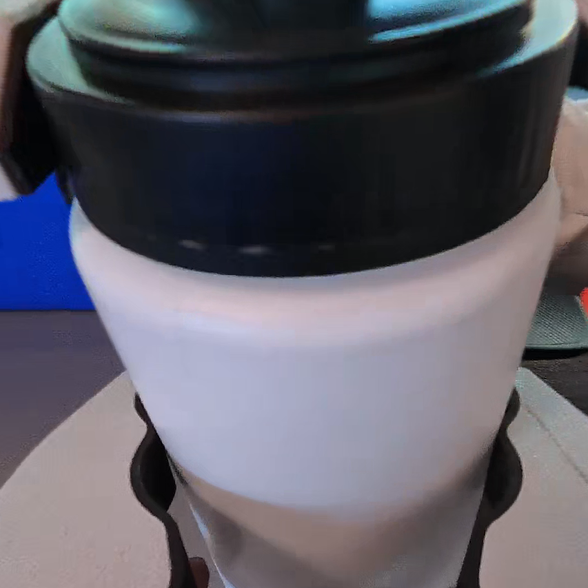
**what depth is the surface at [498, 544] at
Give it in millimetres.**
Roughly 71 mm.

**Tell me how far into the scene the surface at [276, 47] sits, measured from the camera. Give it in millimetres.**
Roughly 56 mm.

**Looking at this photo, what's the depth of the surface at [11, 60], in millimetres?**
Roughly 76 mm.

**Pick the farther one: the surface at [13, 244] or the surface at [383, 238].**
The surface at [13, 244].

**Checking: how far is the surface at [145, 371] from my camera right now, in millimetres?**
Roughly 79 mm.

**please estimate depth for the surface at [187, 395]
Give it in millimetres.**
Roughly 76 mm.

